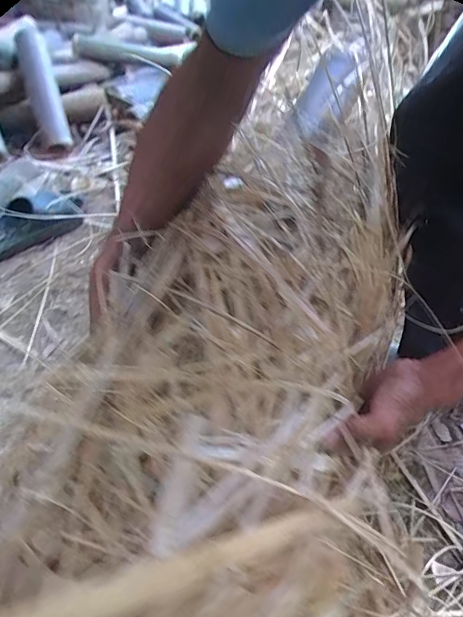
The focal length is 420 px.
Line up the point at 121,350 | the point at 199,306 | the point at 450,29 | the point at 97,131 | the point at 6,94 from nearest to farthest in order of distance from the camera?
the point at 121,350, the point at 199,306, the point at 450,29, the point at 6,94, the point at 97,131

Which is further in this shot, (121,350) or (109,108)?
(109,108)

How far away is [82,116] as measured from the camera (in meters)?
1.23

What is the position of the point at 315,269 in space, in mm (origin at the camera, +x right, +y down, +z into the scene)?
(76, -36, 384)

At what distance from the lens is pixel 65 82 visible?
1241 mm

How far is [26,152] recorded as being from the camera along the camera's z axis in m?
1.02

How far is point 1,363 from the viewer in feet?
2.35

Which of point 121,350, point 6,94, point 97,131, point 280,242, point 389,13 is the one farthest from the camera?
point 97,131

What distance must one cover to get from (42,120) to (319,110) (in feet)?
3.04

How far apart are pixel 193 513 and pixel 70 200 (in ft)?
2.75

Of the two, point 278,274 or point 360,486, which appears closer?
point 360,486

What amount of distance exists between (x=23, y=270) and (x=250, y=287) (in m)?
0.65

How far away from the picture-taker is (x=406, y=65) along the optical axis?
588 mm

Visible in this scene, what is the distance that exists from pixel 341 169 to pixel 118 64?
50.76 inches

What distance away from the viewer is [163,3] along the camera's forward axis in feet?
7.08

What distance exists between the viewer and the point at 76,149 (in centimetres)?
116.0

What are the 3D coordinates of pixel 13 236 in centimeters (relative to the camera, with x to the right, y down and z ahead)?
(-45.3, -15.1, 87.6)

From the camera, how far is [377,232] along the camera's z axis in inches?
16.57

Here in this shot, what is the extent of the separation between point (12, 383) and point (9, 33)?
58.14 inches

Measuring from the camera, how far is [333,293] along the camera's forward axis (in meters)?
0.38

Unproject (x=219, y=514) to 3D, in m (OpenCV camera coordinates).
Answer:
(-0.007, 0.129, 0.263)

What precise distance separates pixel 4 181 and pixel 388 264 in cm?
86.5

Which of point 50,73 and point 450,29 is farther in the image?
point 50,73
